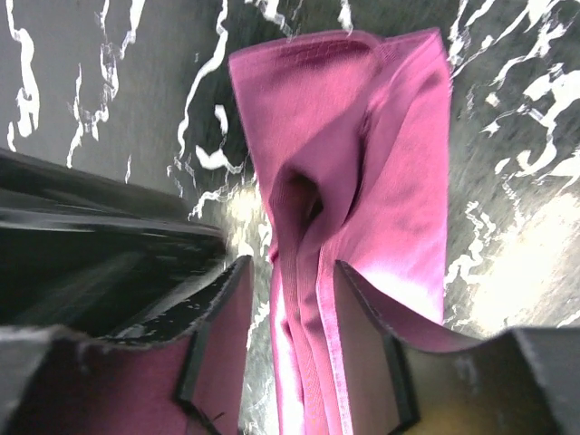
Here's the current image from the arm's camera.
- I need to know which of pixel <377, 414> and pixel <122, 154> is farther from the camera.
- Probably pixel <122, 154>.
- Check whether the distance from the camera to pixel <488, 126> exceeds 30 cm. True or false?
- False
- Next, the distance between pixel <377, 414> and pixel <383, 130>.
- 10.2 cm or so.
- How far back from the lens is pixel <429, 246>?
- Estimated at 15.6 cm.
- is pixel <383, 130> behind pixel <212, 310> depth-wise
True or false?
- True
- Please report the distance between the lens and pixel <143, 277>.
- Maybe 10.7 cm.
